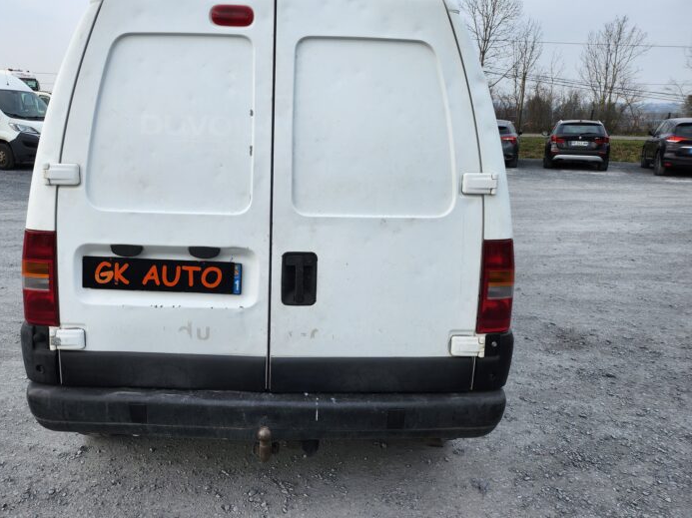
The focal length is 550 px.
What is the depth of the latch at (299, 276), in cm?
190.1
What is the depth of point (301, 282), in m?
1.881
